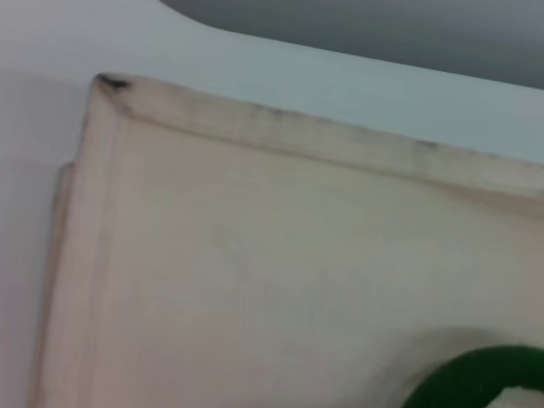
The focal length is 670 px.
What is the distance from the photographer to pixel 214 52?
34.5 cm

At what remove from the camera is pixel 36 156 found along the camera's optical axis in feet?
0.97

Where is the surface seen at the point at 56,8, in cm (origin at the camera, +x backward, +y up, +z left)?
(-32.6, 9.3, 10.3)

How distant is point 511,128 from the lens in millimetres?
404

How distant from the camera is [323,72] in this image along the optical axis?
1.195 ft

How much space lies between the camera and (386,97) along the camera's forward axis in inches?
14.79

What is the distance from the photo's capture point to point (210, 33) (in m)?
0.35

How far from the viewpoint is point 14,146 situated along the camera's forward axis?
29.5 cm

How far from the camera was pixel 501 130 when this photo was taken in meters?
0.40

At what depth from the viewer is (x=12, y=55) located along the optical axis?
310mm
